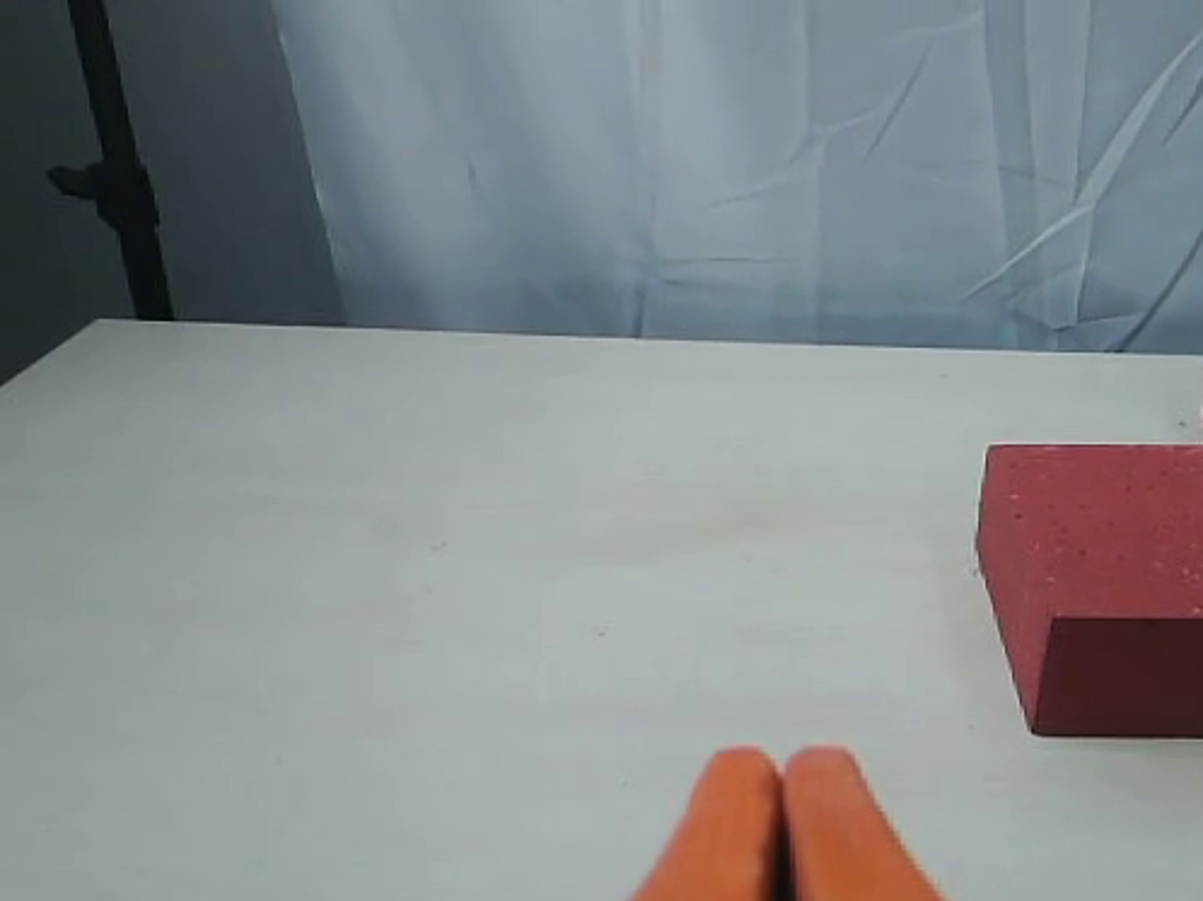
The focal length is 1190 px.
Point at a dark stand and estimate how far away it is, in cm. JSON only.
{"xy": [107, 172], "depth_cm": 72.7}
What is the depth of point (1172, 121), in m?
0.675
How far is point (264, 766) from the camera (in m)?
0.385
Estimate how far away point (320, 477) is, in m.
0.547
